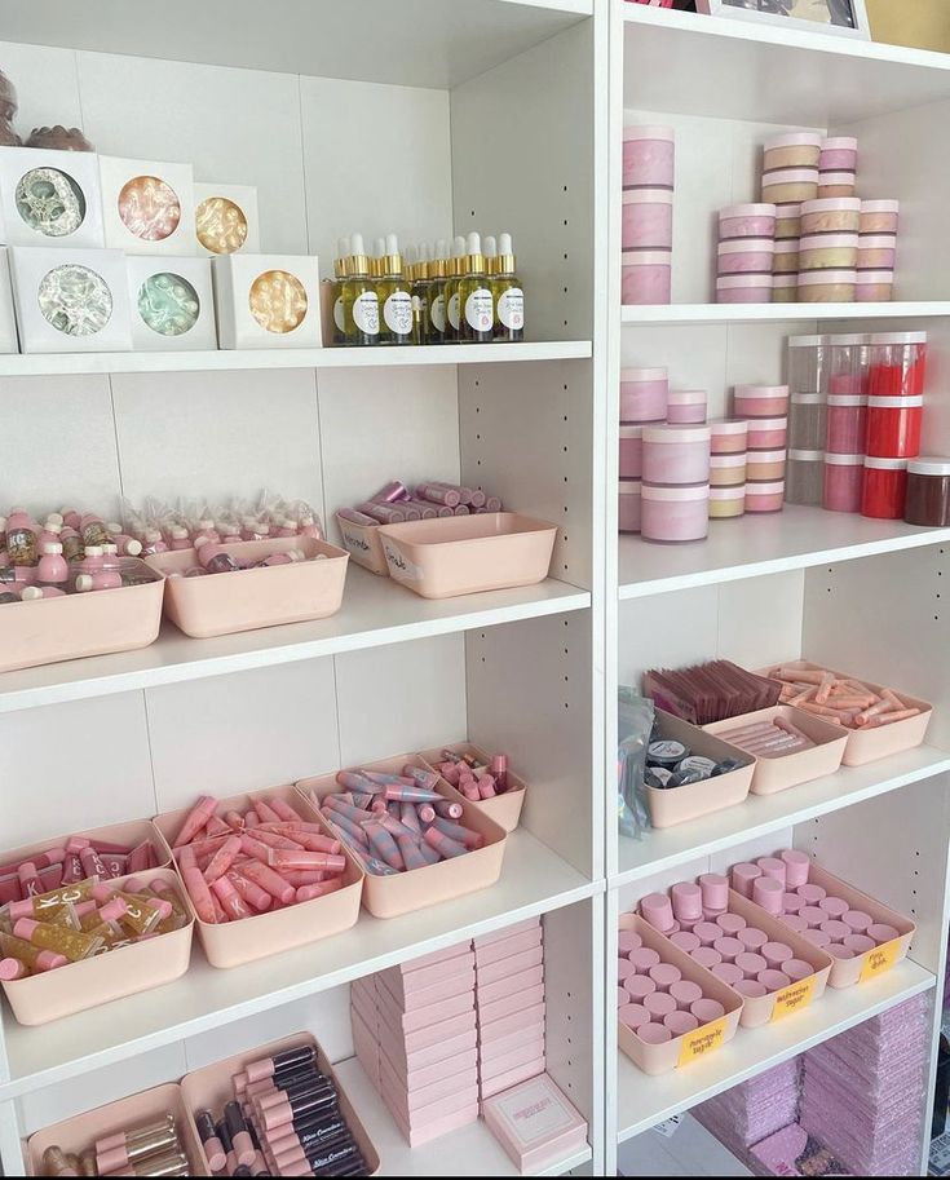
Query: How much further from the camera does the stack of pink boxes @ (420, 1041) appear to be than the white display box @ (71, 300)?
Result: About 0.34 m
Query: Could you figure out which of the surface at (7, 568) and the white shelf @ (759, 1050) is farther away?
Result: The white shelf @ (759, 1050)
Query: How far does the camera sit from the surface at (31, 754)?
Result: About 1.50 m
